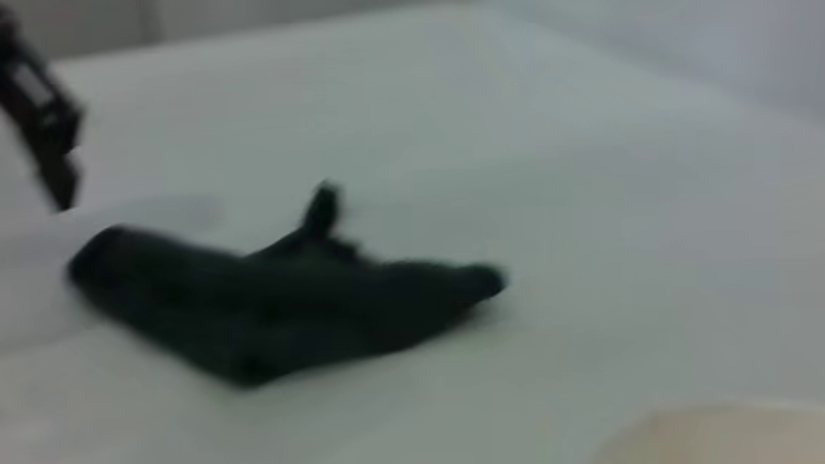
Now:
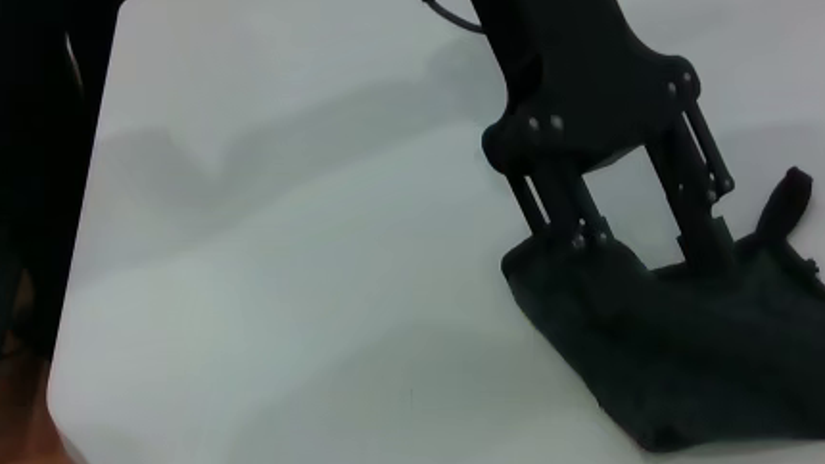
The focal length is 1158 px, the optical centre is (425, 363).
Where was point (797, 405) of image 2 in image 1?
[364, 324]
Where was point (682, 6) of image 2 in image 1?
[210, 86]
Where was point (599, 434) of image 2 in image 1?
[191, 387]
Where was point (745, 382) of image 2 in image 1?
[315, 310]
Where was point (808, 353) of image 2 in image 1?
[364, 277]
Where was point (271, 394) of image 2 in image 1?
out of view
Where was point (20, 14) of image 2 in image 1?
out of view
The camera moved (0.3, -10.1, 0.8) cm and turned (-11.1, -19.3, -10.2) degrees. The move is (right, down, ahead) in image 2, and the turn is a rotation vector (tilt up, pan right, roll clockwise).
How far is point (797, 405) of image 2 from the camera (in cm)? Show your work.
In image 1: (364, 324)
Lens distortion: small
With the camera's turn undone = (364, 324) rotated by (11.1, 19.3, 10.2) degrees = (796, 113)
Disparity in y = 113 − 405 = -292 px
Pixels from centre = 113 − 363 = -250 px
Depth = (focal length × move down − pixels from centre × move ahead) ÷ disparity = (1158 × (-10.1) − (-250) × 0.8) ÷ (-292) = (-11695.8 − (-200)) ÷ (-292) = -11495.8 ÷ (-292) = 39.4 cm
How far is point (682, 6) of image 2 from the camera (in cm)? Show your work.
In image 1: (210, 86)
Lens distortion: small
With the camera's turn undone = (210, 86) rotated by (11.1, 19.3, 10.2) degrees = (680, -169)
Disparity in y = -169 − 6 = -175 px
Pixels from centre = -169 − 363 = -532 px
Depth = (focal length × move down − pixels from centre × move ahead) ÷ disparity = (1158 × (-10.1) − (-532) × 0.8) ÷ (-175) = (-11695.8 − (-425.6)) ÷ (-175) = -11270.2 ÷ (-175) = 64.4 cm
